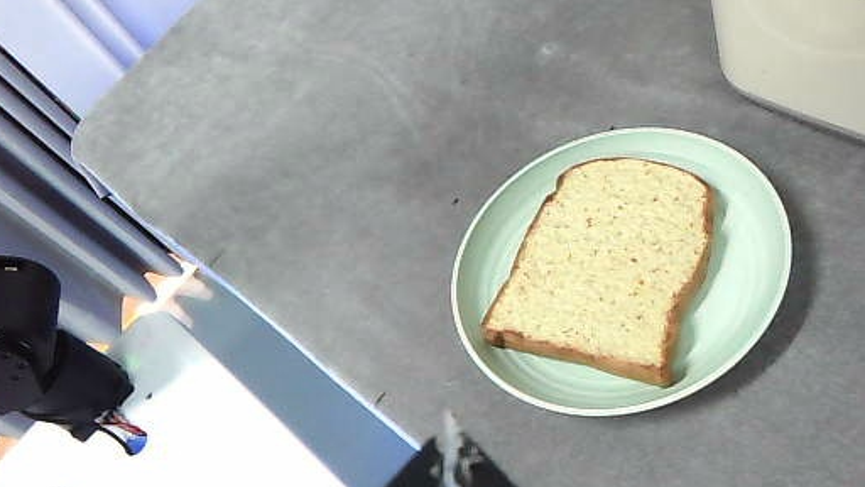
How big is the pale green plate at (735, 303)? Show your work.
Real span ~ 19.5 cm
Edge pixels: (453, 314), (789, 230)
Span in the image = sqrt((789 - 453)**2 + (314 - 230)**2) = 346 px
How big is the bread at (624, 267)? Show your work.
Real span ~ 10.9 cm
Edge pixels: (525, 238), (695, 289)
Span in the image = sqrt((695 - 525)**2 + (289 - 238)**2) = 177 px
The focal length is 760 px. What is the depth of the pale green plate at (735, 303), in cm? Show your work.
Distance = focal length * real span / span in the image = 760 * 19.5 / 346 = 42.8 cm
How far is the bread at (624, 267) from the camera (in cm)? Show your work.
Distance = focal length * real span / span in the image = 760 * 10.9 / 177 = 46.8 cm
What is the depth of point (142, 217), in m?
0.678
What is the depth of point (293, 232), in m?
0.596
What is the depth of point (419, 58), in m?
0.639
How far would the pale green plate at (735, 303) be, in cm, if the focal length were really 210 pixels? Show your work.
Distance = focal length * real span / span in the image = 210 * 19.5 / 346 = 11.8 cm
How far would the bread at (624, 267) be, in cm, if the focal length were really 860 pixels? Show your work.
Distance = focal length * real span / span in the image = 860 * 10.9 / 177 = 53.0 cm
